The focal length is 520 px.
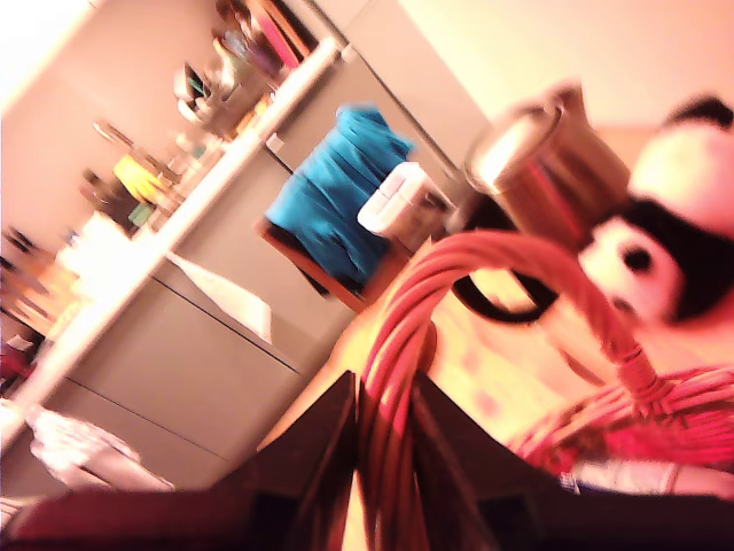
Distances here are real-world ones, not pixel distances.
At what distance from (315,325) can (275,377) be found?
0.939 feet

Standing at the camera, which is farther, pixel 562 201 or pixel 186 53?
pixel 186 53

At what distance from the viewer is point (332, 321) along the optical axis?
2197 millimetres

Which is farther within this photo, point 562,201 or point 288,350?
point 288,350

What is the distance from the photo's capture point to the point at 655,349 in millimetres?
393

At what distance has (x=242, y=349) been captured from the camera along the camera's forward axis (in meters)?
2.133

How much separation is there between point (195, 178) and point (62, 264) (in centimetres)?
57.7

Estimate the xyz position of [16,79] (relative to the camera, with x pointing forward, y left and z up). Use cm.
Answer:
(175.5, 120.1, 65.9)

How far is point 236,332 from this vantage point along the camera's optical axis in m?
2.097

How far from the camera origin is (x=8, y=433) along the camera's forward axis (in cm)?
177.0

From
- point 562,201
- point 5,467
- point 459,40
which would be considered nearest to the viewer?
point 562,201

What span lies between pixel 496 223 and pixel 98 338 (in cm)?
179.4

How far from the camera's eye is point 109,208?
201.5 centimetres

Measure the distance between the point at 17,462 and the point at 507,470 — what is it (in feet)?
7.375

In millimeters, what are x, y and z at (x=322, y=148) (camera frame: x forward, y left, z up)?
(1132, 111, 276)

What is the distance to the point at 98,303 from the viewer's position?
188.1 centimetres

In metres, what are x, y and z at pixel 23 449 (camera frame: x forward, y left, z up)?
(1.824, 1.222, -0.608)

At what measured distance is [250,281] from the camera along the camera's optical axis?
2022 mm

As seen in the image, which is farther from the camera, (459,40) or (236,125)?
(236,125)

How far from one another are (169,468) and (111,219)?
3.451 feet

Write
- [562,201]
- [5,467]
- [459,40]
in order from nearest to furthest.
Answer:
[562,201], [459,40], [5,467]

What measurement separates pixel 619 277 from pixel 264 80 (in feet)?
6.259

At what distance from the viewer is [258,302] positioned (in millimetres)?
2014
